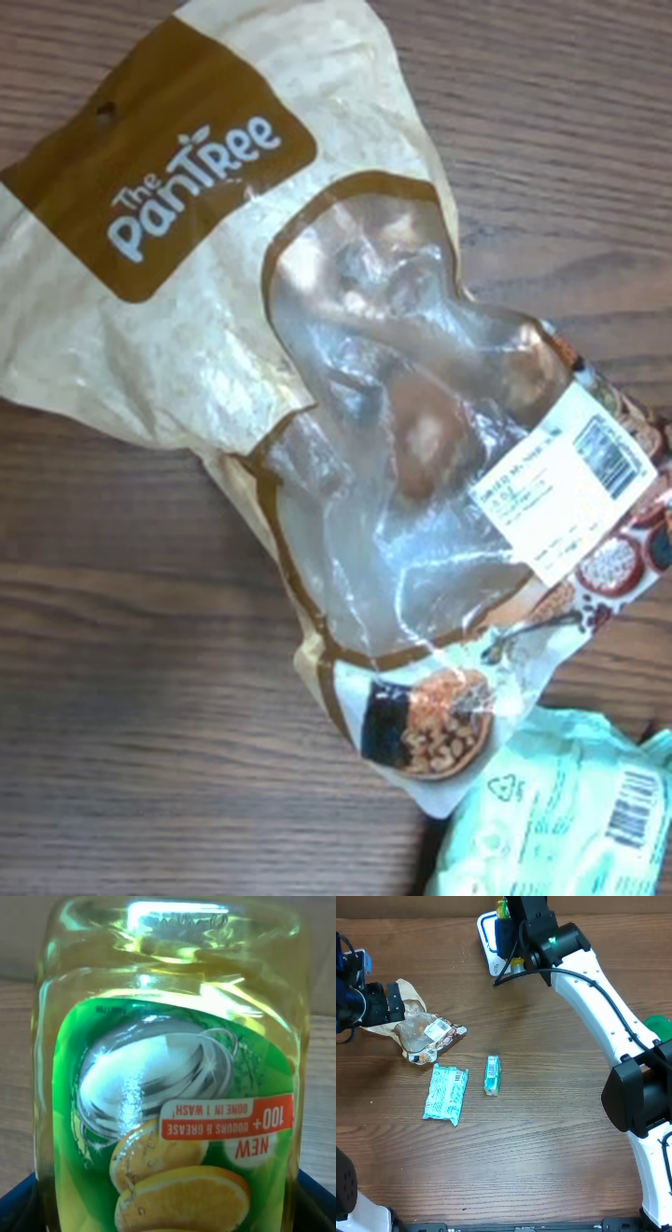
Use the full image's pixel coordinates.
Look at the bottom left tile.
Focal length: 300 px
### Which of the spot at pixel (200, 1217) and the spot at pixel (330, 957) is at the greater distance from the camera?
the spot at pixel (330, 957)

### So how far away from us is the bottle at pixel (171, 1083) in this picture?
2.6 inches

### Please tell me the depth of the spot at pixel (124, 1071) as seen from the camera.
2.6 inches

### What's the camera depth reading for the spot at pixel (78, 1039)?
2.8 inches

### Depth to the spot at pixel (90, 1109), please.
2.6 inches

